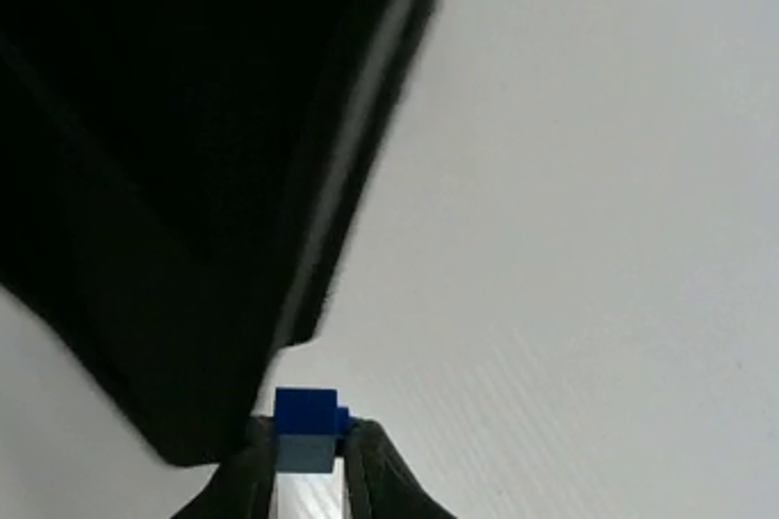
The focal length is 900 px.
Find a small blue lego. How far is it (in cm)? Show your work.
Position in the image: (308, 424)
Endpoints: (312, 390), (312, 472)
Size in the image = 472 − 390 = 82 px
Real size ≈ 1.3 cm
Distance = focal length × real size ÷ size in the image = 900 × 1.3 ÷ 82 = 14.3 cm
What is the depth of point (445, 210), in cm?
31.4
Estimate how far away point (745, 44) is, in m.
0.336
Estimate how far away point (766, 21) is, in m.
0.338
